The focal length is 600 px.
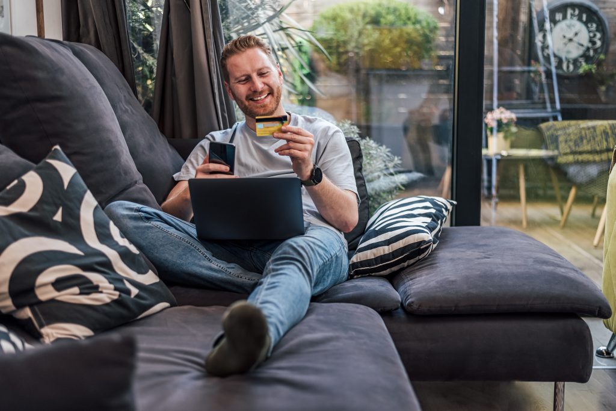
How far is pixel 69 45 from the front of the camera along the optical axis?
2141 millimetres

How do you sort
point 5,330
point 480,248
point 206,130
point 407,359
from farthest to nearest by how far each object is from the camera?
point 206,130 → point 480,248 → point 407,359 → point 5,330

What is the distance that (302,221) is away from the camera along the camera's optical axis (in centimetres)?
171

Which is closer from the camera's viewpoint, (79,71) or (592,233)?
(79,71)

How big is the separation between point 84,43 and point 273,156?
3.96ft

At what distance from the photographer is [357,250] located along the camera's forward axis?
6.65 feet

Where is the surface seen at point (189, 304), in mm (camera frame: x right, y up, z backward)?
(-323, -269, -1639)

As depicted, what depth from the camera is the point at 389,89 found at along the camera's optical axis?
2.96 metres

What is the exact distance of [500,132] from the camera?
117 inches

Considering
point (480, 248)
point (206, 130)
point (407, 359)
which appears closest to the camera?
point (407, 359)

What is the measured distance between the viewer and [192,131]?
271 cm

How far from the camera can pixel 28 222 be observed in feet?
4.33

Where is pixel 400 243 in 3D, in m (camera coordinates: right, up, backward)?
(0.29, -0.12, -1.91)

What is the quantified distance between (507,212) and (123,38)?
6.66 ft

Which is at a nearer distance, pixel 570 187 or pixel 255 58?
pixel 255 58

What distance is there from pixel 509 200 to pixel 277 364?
2.18 meters

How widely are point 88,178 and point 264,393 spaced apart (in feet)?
3.31

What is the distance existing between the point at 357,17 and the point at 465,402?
1.85 metres

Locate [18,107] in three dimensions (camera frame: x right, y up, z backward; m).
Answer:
(-0.83, 0.28, -1.71)

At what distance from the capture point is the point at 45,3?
2662mm

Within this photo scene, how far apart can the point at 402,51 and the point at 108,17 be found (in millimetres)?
1377

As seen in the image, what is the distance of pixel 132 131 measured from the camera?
2.16 metres
